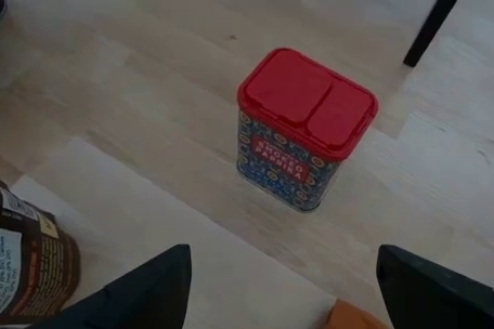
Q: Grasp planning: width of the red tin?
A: approximately 2.6 in
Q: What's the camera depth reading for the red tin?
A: approximately 7.0 in
